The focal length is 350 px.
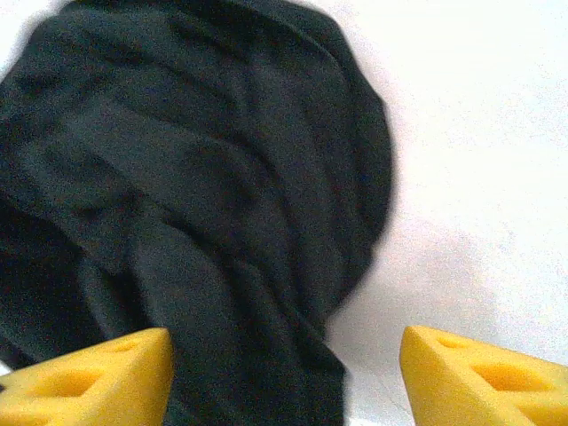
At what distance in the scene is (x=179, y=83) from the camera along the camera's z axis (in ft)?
0.56

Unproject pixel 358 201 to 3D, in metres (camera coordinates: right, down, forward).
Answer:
(0.040, -0.007, 0.179)

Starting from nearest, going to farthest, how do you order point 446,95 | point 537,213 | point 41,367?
1. point 41,367
2. point 537,213
3. point 446,95

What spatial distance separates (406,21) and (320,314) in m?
0.16

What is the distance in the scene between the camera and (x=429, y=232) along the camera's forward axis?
0.17 metres

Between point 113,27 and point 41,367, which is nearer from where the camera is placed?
point 41,367

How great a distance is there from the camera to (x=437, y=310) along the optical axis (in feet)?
0.56

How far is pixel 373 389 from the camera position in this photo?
6.99 inches

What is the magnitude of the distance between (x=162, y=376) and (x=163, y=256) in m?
0.06

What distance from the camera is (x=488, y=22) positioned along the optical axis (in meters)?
0.17

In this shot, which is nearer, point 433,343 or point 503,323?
point 433,343

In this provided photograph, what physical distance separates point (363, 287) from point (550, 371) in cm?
12.0

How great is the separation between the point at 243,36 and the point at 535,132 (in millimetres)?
148

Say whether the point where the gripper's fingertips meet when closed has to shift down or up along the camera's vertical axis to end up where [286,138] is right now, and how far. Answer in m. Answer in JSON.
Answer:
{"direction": "up", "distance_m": 0.069}

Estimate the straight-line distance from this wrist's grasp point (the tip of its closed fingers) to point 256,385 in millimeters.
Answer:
48

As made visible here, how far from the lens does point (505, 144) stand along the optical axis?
0.17 meters

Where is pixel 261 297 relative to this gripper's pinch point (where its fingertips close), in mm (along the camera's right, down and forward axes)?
(-9, -3, 43)

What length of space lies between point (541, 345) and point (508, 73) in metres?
0.13

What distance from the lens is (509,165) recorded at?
164 mm

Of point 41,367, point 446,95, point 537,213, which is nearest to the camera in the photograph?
point 41,367

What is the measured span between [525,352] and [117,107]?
0.22m

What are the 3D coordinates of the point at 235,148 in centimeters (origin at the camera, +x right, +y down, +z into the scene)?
(-1.9, -2.9, 15.3)

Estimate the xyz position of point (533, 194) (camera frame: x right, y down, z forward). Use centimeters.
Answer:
(11.6, -0.9, 15.8)

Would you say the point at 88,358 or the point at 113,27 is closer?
the point at 88,358

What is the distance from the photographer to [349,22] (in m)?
0.21

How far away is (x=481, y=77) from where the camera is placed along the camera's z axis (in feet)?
0.57

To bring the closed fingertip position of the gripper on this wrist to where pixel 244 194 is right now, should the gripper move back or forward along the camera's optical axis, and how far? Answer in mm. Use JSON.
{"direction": "forward", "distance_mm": 57}
